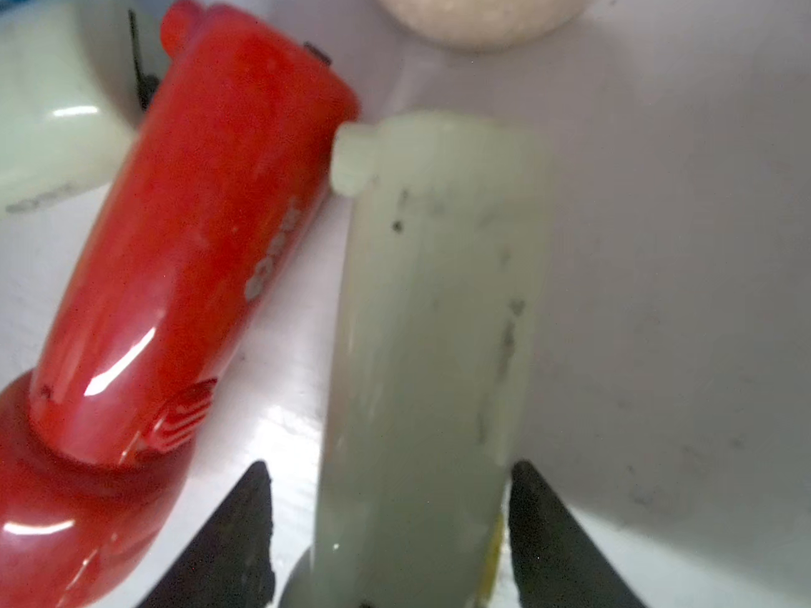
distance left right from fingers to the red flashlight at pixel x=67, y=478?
0.064 meters left.
